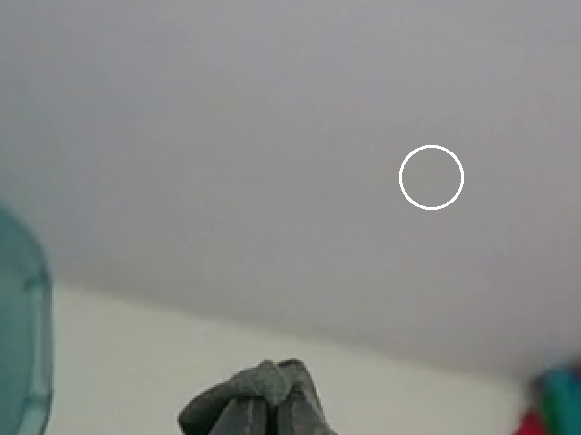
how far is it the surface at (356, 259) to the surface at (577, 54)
Straight line: 9.6 inches.
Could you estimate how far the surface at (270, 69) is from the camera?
I'd say 23.6 inches.
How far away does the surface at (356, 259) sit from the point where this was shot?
About 29.1 inches from the camera.
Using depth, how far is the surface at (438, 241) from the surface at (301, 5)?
I'd say 10.0 inches.
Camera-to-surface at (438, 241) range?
Somewhere near 28.7 inches.
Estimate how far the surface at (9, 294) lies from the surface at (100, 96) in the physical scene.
6.4 inches or so.
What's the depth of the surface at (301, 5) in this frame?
Around 22.3 inches.
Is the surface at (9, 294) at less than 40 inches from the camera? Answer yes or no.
yes
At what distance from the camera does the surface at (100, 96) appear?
Maybe 24.0 inches.
